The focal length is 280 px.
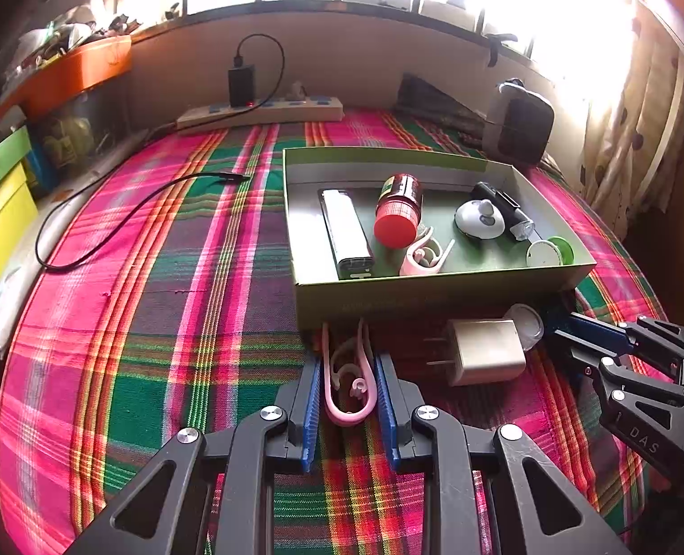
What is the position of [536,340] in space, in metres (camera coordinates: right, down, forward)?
(0.110, 0.035, 0.125)

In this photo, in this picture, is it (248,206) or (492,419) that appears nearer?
(492,419)

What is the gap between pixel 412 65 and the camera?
0.388 m

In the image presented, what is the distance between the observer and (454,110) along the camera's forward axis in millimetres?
415

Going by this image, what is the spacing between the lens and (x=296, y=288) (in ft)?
0.367

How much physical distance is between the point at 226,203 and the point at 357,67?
386mm

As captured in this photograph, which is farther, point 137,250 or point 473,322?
point 137,250

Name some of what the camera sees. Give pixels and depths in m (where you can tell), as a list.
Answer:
- silver power bank (346, 231): 0.177 m
- dark grey case (521, 123): 0.297 m
- black cable (125, 221)
- white plug adapter (485, 352): 0.117 m
- black charger (241, 85): 0.318 m
- plaid cloth (166, 298): 0.143 m

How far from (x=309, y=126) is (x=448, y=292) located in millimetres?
320

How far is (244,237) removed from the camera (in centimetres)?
18.2

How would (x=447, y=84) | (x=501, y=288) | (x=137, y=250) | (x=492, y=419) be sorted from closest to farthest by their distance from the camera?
(x=492, y=419) → (x=501, y=288) → (x=137, y=250) → (x=447, y=84)

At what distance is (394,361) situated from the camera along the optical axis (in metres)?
0.132

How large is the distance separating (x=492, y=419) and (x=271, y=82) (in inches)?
21.43

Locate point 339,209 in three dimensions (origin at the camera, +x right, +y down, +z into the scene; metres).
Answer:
(-0.002, -0.048, 0.190)

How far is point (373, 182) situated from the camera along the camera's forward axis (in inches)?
9.24

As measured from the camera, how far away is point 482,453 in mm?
59

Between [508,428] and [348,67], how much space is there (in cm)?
53.5

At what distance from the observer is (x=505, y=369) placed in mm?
114
